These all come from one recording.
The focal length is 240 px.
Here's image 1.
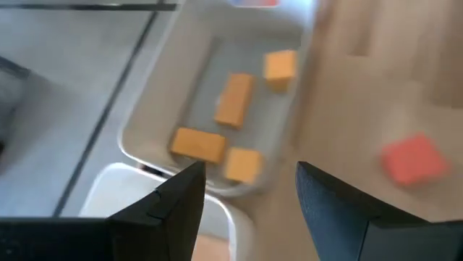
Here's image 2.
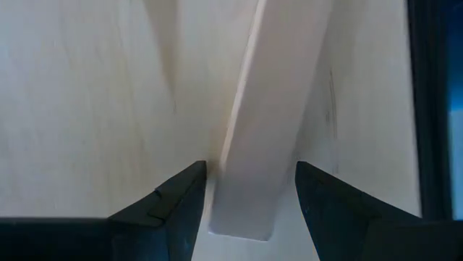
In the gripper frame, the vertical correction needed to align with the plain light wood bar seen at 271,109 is 2.9 cm up.
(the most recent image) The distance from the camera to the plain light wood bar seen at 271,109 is 10.5 cm.
